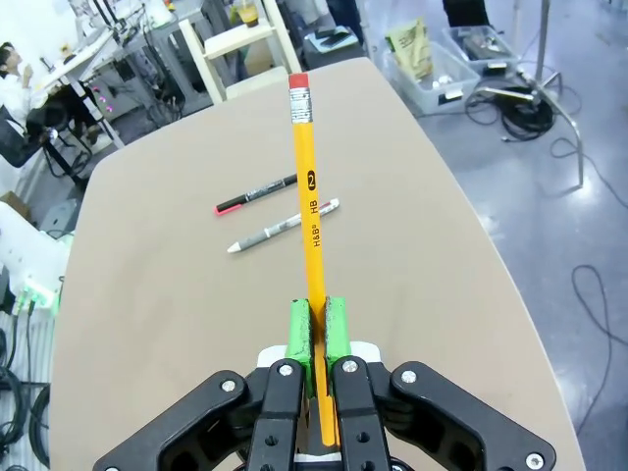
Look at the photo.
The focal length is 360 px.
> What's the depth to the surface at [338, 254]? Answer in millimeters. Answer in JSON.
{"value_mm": 382}
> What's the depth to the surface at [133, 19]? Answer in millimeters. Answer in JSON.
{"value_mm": 1997}
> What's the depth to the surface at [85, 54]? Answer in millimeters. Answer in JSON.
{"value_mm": 1599}
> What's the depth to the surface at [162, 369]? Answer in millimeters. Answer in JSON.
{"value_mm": 354}
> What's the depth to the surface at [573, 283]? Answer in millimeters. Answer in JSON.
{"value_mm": 1100}
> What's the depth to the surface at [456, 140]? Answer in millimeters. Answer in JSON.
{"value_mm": 1626}
